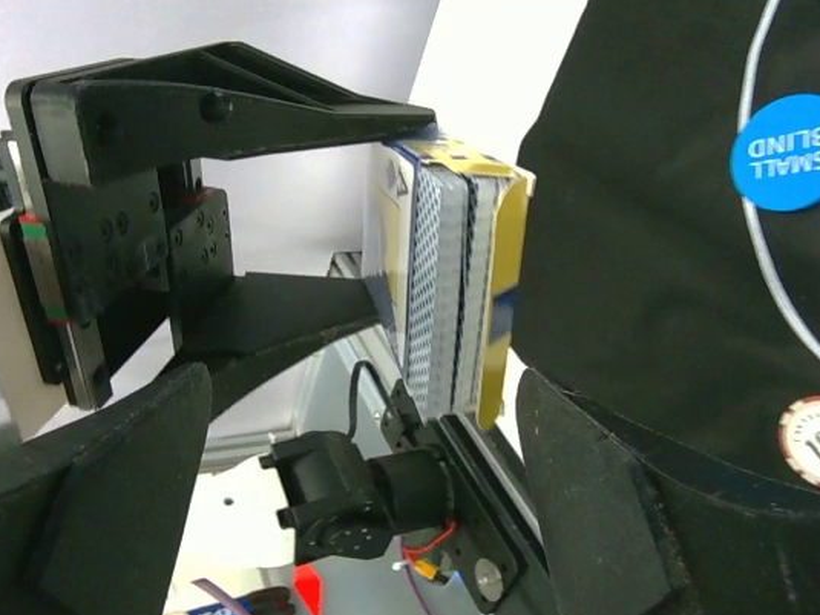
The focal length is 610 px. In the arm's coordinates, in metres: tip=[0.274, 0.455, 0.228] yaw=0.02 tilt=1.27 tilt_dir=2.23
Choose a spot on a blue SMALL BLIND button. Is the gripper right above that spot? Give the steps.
Blue SMALL BLIND button: pixel (796, 152)
Going straight down, the gripper lands at: (363, 380)
Error right in the picture ≈ -0.009 m (as if seen from straight overhead; perspective puts the point's pixel right of the landing spot)
Error up in the picture ≈ 0.086 m
Picture right, in the arm's axes = (cos(yaw), sin(yaw)) = (cos(0.02), sin(0.02)) = (1.000, 0.020)
Picture up, in the arm's axes = (-sin(yaw), cos(yaw)) = (-0.020, 1.000)
Move = error right × picture right + error up × picture up = -0.009 × (1.000, 0.020) + 0.086 × (-0.020, 1.000) = (-0.011, 0.086) m
New position = tip + move = (0.274, 0.455) + (-0.011, 0.086) = (0.263, 0.541) m
Length of the move = √((-0.011)² + 0.086²) = 0.087 m
Lined up (within 0.02 m)? 0.087 ≥ 0.02, so no
